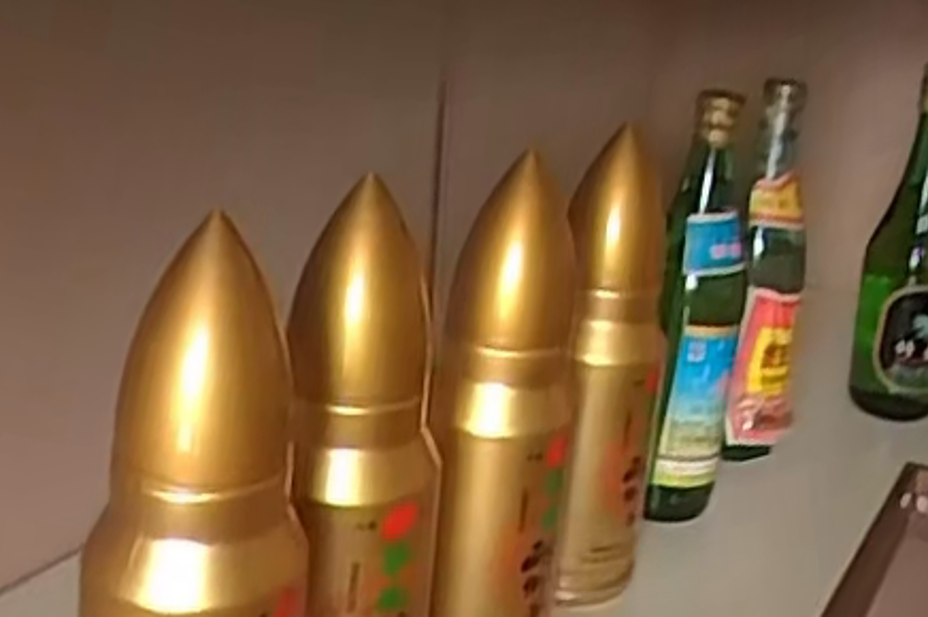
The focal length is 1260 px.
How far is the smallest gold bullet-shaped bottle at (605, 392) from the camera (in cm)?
65.2
